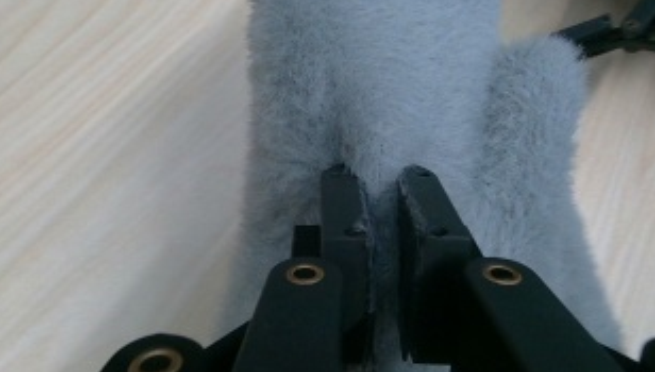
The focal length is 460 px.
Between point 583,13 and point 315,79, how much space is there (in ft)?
0.779

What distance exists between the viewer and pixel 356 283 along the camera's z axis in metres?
0.081

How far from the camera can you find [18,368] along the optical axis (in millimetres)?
173

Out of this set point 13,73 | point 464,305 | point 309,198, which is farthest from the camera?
point 13,73

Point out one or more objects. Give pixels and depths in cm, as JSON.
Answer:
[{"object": "grey fur", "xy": [373, 56], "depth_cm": 13.2}]

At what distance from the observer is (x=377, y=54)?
133 mm

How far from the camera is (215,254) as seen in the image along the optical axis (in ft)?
0.650

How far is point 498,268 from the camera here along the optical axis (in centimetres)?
7.6

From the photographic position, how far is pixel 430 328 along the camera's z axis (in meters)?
0.083

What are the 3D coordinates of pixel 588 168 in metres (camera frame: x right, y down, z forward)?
(0.138, -0.009, 0.241)

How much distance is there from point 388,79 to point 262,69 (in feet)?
0.123

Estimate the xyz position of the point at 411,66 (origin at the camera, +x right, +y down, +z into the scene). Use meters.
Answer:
(0.025, -0.035, 0.134)

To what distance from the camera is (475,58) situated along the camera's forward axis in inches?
5.87

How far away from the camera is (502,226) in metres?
0.123

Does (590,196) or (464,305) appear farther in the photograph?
(590,196)

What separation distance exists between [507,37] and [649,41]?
0.072 m

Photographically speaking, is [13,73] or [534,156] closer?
[534,156]

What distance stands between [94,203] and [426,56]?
0.151 m
